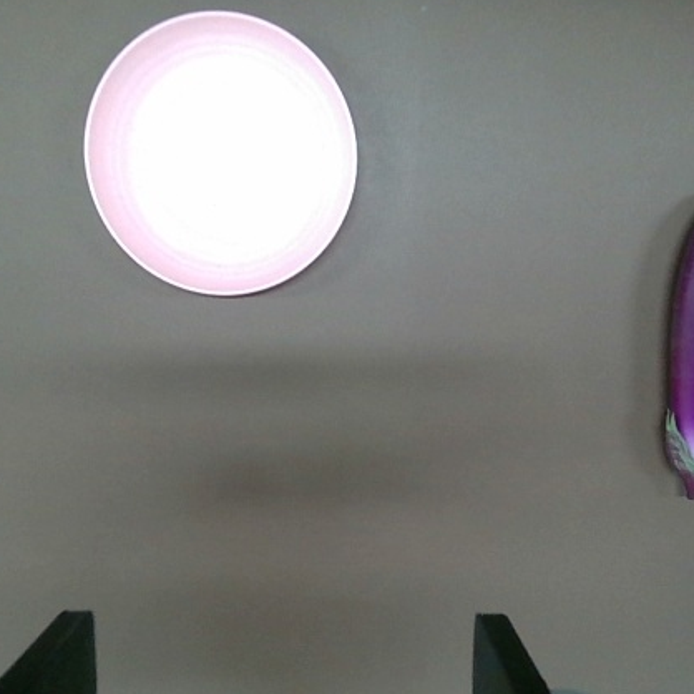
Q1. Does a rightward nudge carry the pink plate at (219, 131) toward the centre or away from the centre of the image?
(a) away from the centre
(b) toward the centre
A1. (b)

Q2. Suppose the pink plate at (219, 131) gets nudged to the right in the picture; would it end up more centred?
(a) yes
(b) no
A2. (a)

